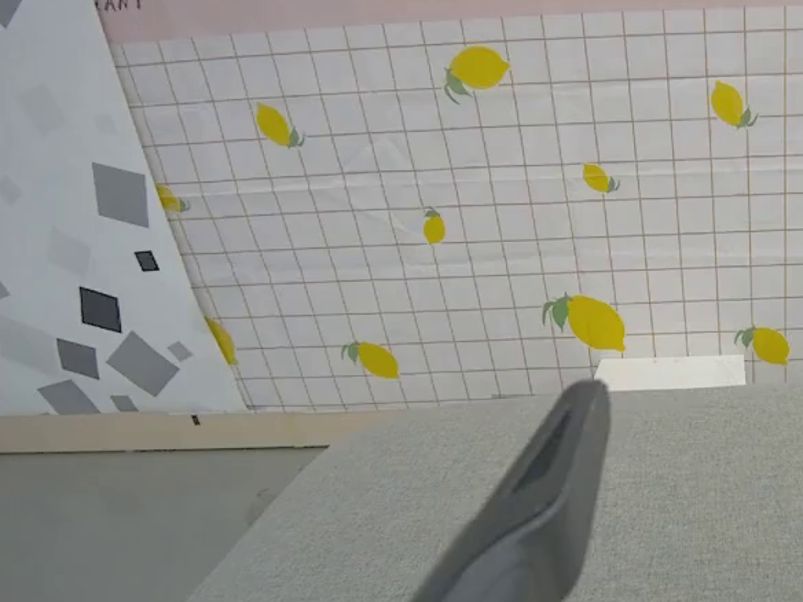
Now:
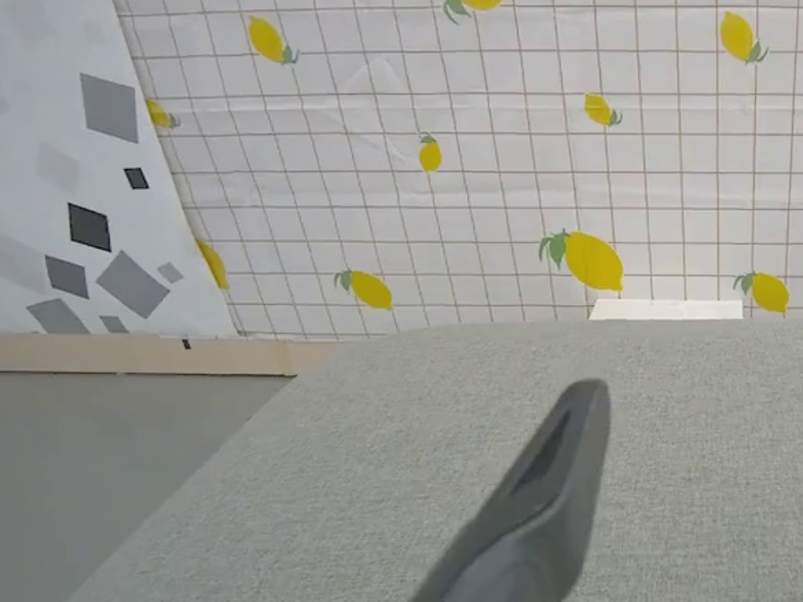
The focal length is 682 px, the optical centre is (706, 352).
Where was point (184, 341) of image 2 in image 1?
[194, 417]
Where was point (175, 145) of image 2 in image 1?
[185, 227]
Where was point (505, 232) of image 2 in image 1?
[508, 299]
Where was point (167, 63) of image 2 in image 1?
[176, 150]
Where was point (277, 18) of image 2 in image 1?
[283, 104]
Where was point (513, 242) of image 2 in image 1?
[516, 308]
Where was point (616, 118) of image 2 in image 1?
[614, 186]
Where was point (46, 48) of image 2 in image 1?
[58, 140]
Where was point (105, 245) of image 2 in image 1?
[115, 326]
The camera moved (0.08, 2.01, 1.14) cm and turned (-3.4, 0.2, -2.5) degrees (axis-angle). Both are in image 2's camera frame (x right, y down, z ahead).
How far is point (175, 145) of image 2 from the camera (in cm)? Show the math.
In image 1: (185, 227)
Lens distortion: too large to triangulate
Estimated depth: about 85.1 cm
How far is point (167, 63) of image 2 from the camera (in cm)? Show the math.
In image 1: (176, 150)
Lens distortion: too large to triangulate
Estimated depth: about 80.1 cm
